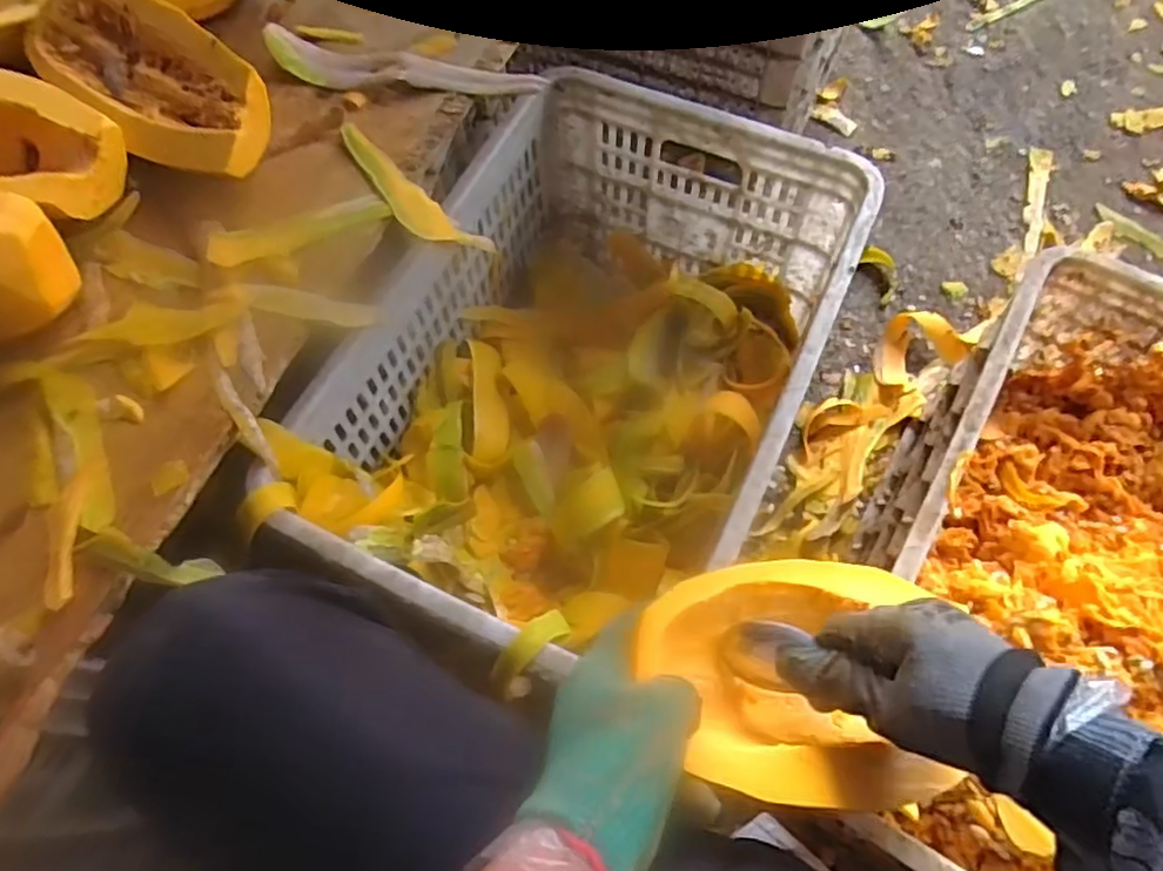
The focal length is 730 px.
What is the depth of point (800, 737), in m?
0.357
